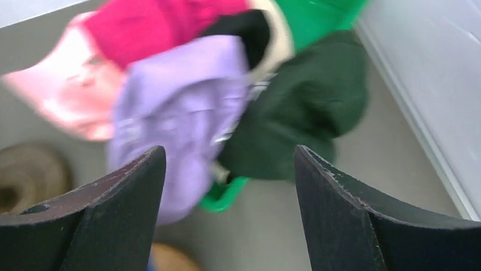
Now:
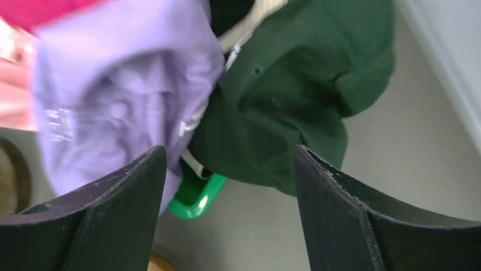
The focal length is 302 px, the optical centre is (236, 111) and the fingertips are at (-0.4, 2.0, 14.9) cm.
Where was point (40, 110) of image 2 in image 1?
[116, 120]
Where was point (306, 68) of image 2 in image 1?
[309, 97]
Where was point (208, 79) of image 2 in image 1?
[239, 104]
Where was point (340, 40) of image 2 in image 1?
[331, 79]
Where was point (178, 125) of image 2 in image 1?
[215, 136]
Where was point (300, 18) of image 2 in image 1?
[305, 64]
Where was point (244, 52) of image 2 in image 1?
[269, 85]
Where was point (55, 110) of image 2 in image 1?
[131, 120]
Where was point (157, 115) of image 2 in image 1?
[202, 126]
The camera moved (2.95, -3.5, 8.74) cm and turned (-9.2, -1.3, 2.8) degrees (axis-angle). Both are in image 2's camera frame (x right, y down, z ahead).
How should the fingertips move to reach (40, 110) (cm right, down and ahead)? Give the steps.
In image 1: (116, 120)
Lens distortion: small
Corrected for the turn = (116, 120) rotated by (9.2, 1.3, -2.8) degrees = (123, 77)
Parallax in x = 123 - 40 = 83 px
Pixels from centre = 123 - 236 = -113 px
Depth = (focal length · move right - pixels from centre · move ahead) / parallax = (302 · 2.95 - (-113) · 8.74) / 83 = (890.9 - (-987.62)) / 83 = 1878.52 / 83 = 22.6 cm
Right of the camera ≈ -14.8 cm
Down from the camera ≈ 0.0 cm
Offset = (right, down, depth) - fingertips = (-14.8, 0.0, 22.6) - (-0.4, 2.0, 14.9) = (-14.4, -2.0, 7.7) cm
If I closed now, would that point be between the fingertips? no
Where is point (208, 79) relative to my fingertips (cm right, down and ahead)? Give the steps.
In image 1: (239, 104)
Lens distortion: small
Corrected for the turn = (239, 104) rotated by (9.2, 1.3, -2.8) degrees = (244, 55)
Parallax in x = 244 - 208 = 36 px
Pixels from centre = 244 - 236 = 8 px
Depth = (focal length · move right - pixels from centre · move ahead) / parallax = (302 · 2.95 - 8 · 8.74) / 36 = (890.9 - 69.92) / 36 = 820.98 / 36 = 22.8 cm
Right of the camera = (x - centre x) · depth / focal length = (208 - 236) · 22.8 / 302 = -2.1 cm
Down from the camera = (y - centre y) · depth / focal length = (79 - 111) · 22.8 / 302 = -2.4 cm
Offset = (right, down, depth) - fingertips = (-2.1, -2.4, 22.8) - (-0.4, 2.0, 14.9) = (-1.7, -4.4, 7.9) cm
If I closed now, would that point be between the fingertips? no
